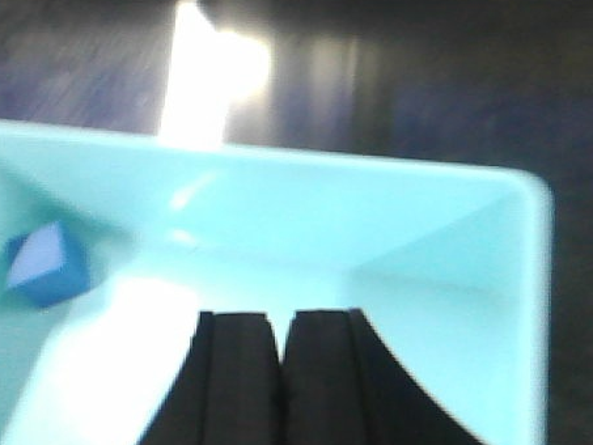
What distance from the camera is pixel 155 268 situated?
0.407 meters

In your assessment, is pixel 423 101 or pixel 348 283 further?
pixel 423 101

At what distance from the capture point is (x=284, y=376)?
0.311 ft

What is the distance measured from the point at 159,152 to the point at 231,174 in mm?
39

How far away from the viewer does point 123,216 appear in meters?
0.403

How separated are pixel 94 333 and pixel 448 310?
8.10 inches

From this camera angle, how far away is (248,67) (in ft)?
1.658

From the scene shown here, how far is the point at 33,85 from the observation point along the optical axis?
533 millimetres

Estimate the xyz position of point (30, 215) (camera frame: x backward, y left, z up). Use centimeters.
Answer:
(-41.0, 16.9, 0.5)

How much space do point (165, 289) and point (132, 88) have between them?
0.195m

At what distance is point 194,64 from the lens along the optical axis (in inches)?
20.37

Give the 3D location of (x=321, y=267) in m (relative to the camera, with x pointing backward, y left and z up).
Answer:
(-0.386, -0.015, -0.026)

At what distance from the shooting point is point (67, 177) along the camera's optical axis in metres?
0.378

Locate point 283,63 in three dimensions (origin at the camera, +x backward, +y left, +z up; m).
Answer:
(-0.499, 0.010, 0.124)

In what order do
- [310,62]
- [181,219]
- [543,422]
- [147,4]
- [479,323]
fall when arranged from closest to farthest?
[543,422]
[479,323]
[181,219]
[310,62]
[147,4]

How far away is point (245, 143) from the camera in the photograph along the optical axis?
1.508 feet

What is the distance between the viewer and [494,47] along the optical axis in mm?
461

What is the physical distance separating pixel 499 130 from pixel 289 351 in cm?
35.7

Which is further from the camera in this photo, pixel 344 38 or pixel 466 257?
pixel 344 38

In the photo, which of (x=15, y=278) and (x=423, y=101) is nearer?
(x=15, y=278)

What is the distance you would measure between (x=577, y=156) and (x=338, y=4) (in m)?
0.230

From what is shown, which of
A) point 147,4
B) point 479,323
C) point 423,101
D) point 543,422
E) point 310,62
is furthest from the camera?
point 147,4

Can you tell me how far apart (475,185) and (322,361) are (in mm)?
209
